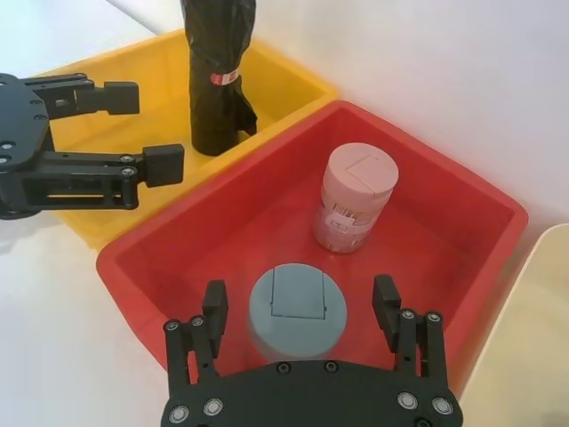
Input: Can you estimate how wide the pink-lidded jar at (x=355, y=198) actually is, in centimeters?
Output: roughly 4.7 centimeters
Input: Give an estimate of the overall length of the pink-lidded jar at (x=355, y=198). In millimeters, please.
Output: About 87 millimeters.
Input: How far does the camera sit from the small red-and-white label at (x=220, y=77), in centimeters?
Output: That's 27.3 centimeters.
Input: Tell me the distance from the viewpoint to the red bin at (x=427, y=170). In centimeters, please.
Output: The depth is 28.5 centimeters.
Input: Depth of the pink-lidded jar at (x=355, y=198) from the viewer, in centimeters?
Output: I'd say 23.4 centimeters.
